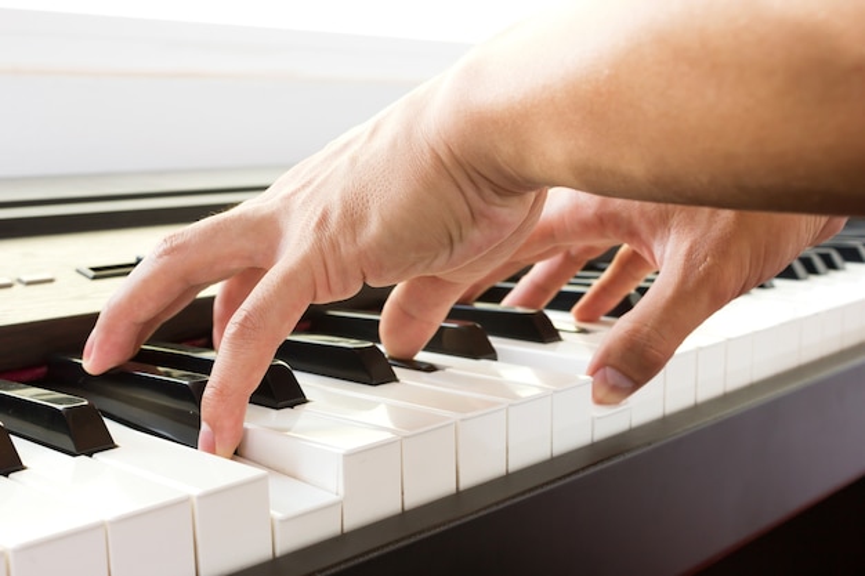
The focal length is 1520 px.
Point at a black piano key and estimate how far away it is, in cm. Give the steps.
Position in the image: (438, 343)
Edges: (308, 318), (492, 346)
Size in the image = √((492 - 308)² + (346 - 318)²) = 186 px
Real size ≈ 5.8 cm
Depth = focal length × real size / size in the image = 1520 × 5.8 / 186 = 47.4 cm
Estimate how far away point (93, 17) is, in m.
0.60
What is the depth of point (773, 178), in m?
0.30
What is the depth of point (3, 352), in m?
0.43
